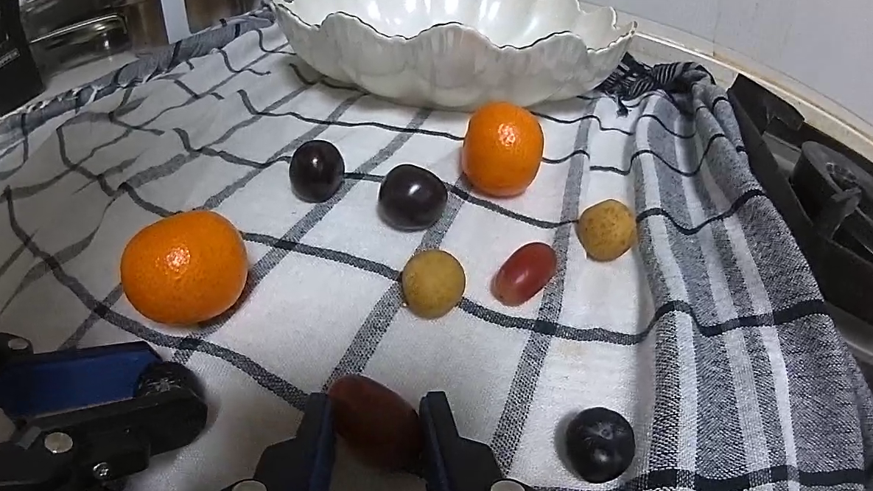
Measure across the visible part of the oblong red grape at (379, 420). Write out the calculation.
Real size ≈ 2.0 cm
Edges: (357, 457), (396, 393)
Size in the image = √((396 - 357)² + (457 - 393)²) = 75 px
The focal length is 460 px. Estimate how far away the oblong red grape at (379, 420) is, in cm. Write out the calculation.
Distance = focal length · real size / size in the image = 460 · 2.0 / 75 = 12.3 cm
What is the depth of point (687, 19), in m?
0.326
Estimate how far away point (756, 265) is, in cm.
13.7
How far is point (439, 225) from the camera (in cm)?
19.7
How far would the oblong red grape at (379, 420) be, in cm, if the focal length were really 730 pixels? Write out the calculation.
Distance = focal length · real size / size in the image = 730 · 2.0 / 75 = 19.5 cm
